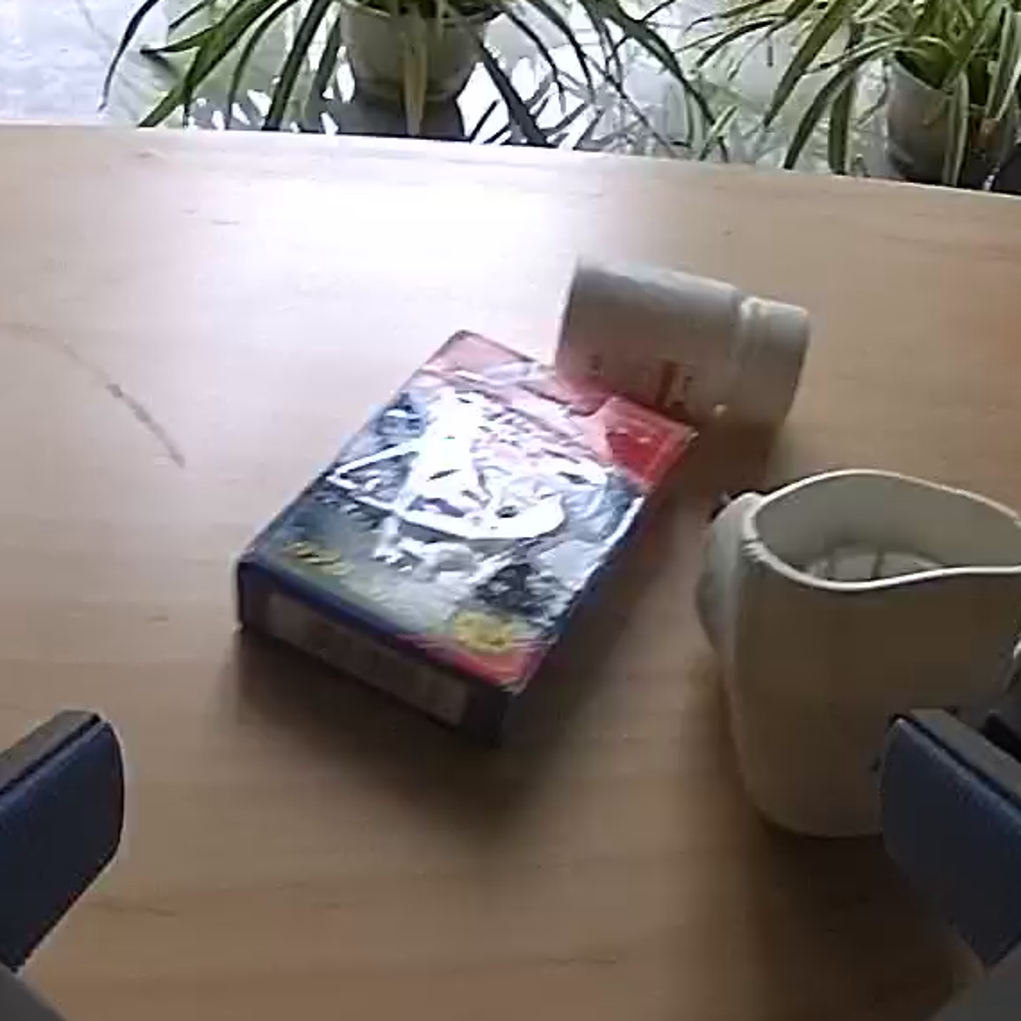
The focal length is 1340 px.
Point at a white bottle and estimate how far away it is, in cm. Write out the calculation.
Pixel: (686, 344)
Edges: (567, 310), (798, 379)
Size in pixels = √((798 - 567)² + (379 - 310)²) = 241 px
Real size ≈ 5.6 cm
Depth = focal length · real size / size in pixels = 1340 · 5.6 / 241 = 31.1 cm
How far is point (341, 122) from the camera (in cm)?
118.6
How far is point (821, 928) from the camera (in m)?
0.22
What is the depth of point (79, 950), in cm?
19.7
